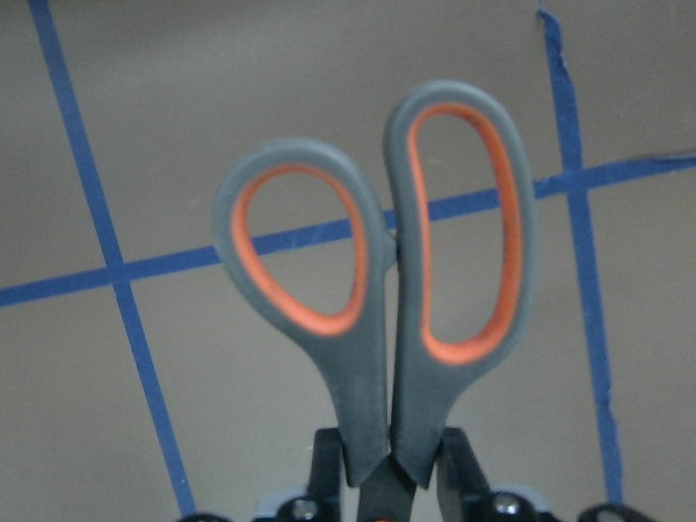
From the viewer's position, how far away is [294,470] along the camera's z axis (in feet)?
0.986

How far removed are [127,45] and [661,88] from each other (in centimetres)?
25.6

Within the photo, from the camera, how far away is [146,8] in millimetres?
263

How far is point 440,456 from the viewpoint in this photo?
152mm

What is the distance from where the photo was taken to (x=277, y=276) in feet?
0.922

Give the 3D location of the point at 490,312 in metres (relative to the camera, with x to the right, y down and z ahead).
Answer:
(0.073, 0.026, 0.275)

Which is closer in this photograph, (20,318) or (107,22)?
(107,22)

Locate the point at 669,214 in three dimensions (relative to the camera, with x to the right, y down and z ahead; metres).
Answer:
(0.154, -0.023, 0.258)

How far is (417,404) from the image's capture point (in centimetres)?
14.4

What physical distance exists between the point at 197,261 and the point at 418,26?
0.160 metres

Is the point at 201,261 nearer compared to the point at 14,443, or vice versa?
the point at 201,261

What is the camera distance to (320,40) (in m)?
0.259

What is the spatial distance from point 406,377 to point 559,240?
0.516ft

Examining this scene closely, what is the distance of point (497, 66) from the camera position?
25.4 cm

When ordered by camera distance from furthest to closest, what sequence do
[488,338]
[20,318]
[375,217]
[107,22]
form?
[20,318]
[107,22]
[488,338]
[375,217]

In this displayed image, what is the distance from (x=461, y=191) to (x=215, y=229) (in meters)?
0.157

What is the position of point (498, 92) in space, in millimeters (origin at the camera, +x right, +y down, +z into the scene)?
(71, -80, 256)

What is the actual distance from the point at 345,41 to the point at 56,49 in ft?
0.476

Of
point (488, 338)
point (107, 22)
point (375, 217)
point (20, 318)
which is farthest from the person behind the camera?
point (20, 318)

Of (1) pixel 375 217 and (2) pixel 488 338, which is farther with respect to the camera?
(2) pixel 488 338

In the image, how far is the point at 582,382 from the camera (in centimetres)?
27.7

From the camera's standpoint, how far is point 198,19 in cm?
26.2

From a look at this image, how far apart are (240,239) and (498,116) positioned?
113mm
